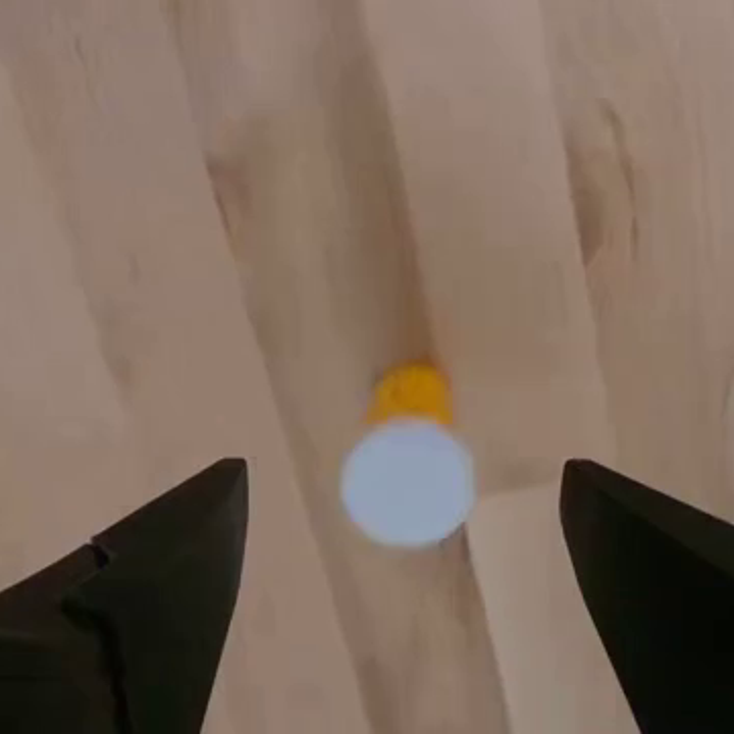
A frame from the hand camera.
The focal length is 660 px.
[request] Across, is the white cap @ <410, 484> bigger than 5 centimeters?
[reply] No
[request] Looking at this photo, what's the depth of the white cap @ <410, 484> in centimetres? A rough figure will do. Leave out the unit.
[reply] 13
